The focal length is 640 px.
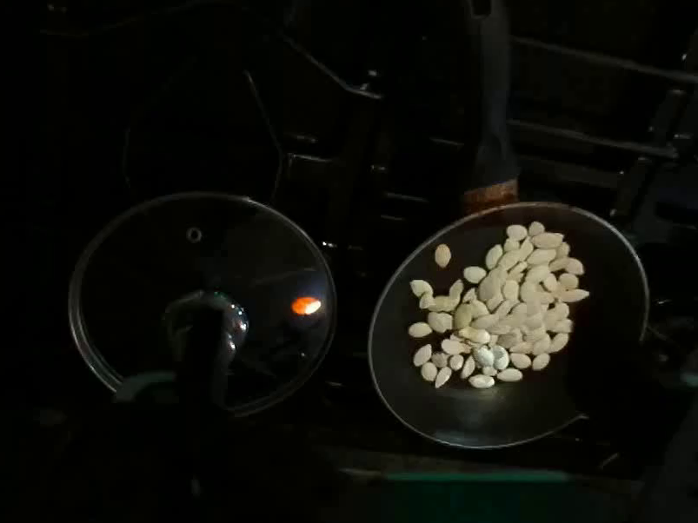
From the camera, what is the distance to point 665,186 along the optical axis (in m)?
0.498

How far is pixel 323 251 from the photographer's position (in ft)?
1.589

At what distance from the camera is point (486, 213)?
0.429 metres

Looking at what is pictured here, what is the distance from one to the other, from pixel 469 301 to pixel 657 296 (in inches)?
6.49

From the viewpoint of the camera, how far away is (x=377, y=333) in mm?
466

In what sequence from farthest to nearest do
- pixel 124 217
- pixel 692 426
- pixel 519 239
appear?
1. pixel 519 239
2. pixel 124 217
3. pixel 692 426

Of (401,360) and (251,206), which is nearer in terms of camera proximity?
(251,206)

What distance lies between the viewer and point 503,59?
403mm

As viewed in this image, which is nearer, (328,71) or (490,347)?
(328,71)

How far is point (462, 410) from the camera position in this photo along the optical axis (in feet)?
1.723

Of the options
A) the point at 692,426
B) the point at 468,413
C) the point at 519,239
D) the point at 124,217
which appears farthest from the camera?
the point at 468,413

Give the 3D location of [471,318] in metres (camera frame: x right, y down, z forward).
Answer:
(0.090, 0.043, 0.490)

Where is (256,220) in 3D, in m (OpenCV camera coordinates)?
(-0.064, -0.028, 0.434)

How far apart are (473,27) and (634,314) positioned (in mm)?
252

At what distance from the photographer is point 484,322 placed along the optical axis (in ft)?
1.618

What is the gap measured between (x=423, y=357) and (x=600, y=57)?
0.243 m

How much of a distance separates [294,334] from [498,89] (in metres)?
0.223

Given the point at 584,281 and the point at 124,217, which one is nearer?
the point at 124,217

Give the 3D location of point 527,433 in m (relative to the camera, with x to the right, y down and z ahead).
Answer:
(0.142, 0.138, 0.533)

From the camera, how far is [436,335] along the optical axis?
50.0 cm

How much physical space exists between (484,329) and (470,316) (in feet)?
0.058

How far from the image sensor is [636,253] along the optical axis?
0.523m

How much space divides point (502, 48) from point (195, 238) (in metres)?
0.231
